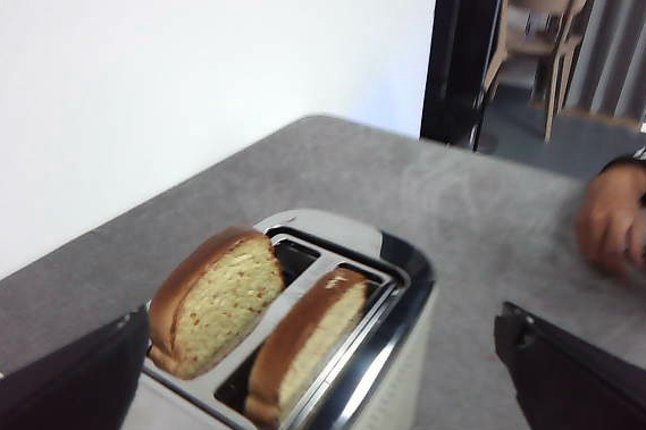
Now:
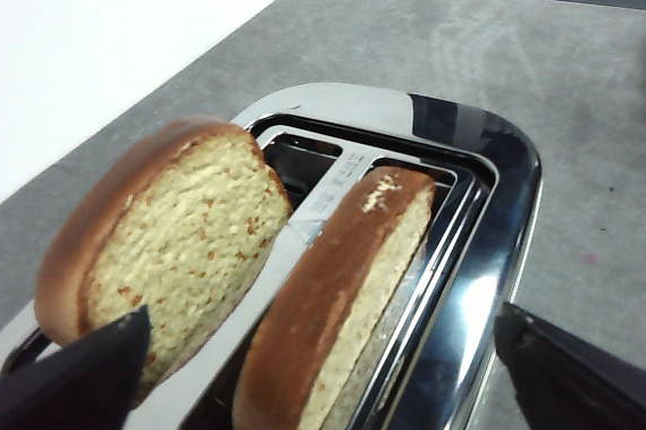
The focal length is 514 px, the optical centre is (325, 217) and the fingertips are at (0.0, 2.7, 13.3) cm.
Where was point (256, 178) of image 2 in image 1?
[267, 264]
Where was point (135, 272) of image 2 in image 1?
[200, 306]
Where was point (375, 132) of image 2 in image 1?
[342, 246]
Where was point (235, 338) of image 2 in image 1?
[244, 354]
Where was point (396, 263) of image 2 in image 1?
[340, 319]
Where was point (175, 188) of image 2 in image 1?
[227, 264]
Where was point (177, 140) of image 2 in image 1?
[233, 238]
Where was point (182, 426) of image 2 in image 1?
[216, 391]
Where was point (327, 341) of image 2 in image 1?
[301, 346]
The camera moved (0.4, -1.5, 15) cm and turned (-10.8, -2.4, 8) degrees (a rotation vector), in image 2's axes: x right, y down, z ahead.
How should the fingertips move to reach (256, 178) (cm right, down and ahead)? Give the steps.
Same point in image 1: (267, 264)
Lens distortion: small
With the camera's turn undone = (267, 264) rotated by (10.8, 2.4, -8) degrees = (289, 173)
Parallax in x = 289 - 256 = 33 px
Pixels from centre = 289 - 325 = -36 px
Depth = (focal length * move right - pixels from centre * move ahead) / parallax = (514 * 0.4 - (-36) * 15) / 33 = (205.6 - (-540)) / 33 = 745.6 / 33 = 22.6 cm
Right of the camera = (x - centre x) * depth / focal length = (256 - 325) * 22.6 / 514 = -3.0 cm
Down from the camera = (y - centre y) * depth / focal length = (178 - 217) * 22.6 / 514 = -1.7 cm
From the fingertips = (right, down, depth) - fingertips = (-3.0, -1.7, 22.6) - (0.0, 2.7, 13.3) = (-3.0, -4.4, 9.3) cm
Is that point where the fingertips would close? no
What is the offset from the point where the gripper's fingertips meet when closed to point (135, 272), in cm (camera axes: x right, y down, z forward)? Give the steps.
Same point in image 1: (200, 306)
Lens distortion: small
With the camera's turn undone = (200, 306) rotated by (10.8, 2.4, -8) degrees = (231, 223)
Parallax in x = 231 - 135 = 96 px
Pixels from centre = 231 - 325 = -94 px
Depth = (focal length * move right - pixels from centre * move ahead) / parallax = (514 * 0.4 - (-94) * 15) / 96 = (205.6 - (-1410)) / 96 = 1615.6 / 96 = 16.8 cm
Right of the camera = (x - centre x) * depth / focal length = (135 - 325) * 16.8 / 514 = -6.2 cm
Down from the camera = (y - centre y) * depth / focal length = (272 - 217) * 16.8 / 514 = 1.8 cm
From the fingertips = (right, down, depth) - fingertips = (-6.2, 1.8, 16.8) - (0.0, 2.7, 13.3) = (-6.2, -0.9, 3.5) cm
Is that point where the fingertips would close? no
